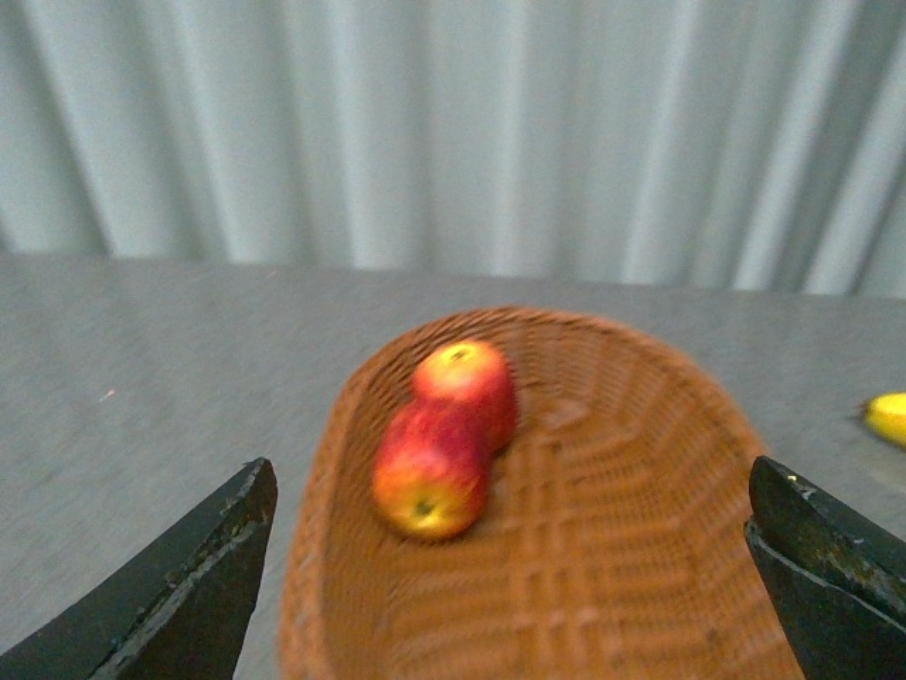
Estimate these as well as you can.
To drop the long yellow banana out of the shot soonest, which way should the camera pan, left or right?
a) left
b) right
a)

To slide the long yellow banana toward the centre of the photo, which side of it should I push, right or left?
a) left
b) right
b)

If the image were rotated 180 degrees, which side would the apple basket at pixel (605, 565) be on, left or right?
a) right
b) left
b)

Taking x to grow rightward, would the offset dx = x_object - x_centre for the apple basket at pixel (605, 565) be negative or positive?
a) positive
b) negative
a)

